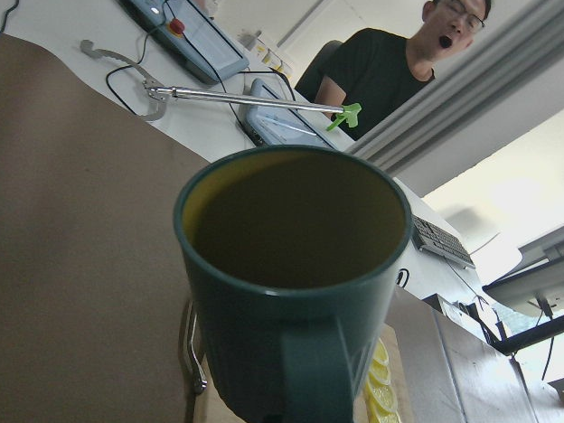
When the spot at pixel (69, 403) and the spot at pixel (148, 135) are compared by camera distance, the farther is the spot at pixel (148, 135).
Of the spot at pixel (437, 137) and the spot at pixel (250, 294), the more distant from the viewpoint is the spot at pixel (437, 137).
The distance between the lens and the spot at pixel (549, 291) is one thousand seventy millimetres.
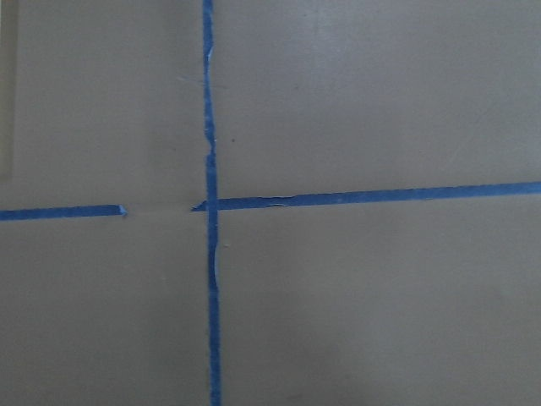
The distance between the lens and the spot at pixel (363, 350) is three hundred thirty-nine millimetres.
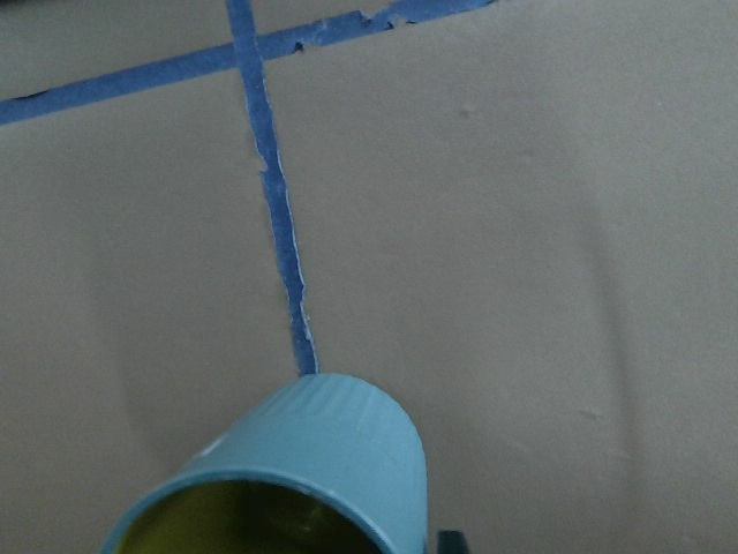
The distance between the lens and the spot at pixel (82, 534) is two hundred thirty-seven millimetres.
